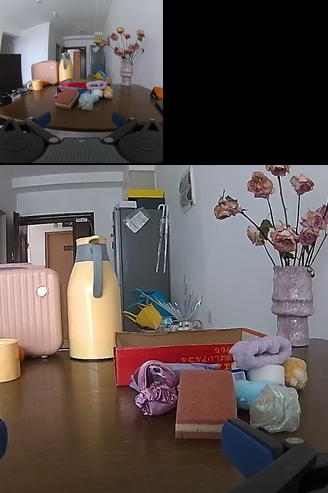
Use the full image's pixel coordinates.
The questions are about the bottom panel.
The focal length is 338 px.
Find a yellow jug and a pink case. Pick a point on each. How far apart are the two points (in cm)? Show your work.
Yellow jug: pixel (94, 303), depth ≈ 81.0 cm
Pink case: pixel (7, 306), depth ≈ 83.2 cm
Offset in the image plane ≈ 22.5 cm
Depth offset = 83.2 - 81.0 = 2.2 cm
Straight-line distance = sqrt(offset in the image plane^2 + depth offset^2) = sqrt(22.5^2 + 2.2^2) = 22.6 cm
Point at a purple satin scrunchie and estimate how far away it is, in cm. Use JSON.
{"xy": [154, 392], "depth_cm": 44.1}
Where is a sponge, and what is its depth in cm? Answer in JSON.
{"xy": [204, 403], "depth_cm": 37.7}
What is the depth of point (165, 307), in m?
2.830
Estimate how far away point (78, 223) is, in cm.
492.9
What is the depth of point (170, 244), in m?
3.317
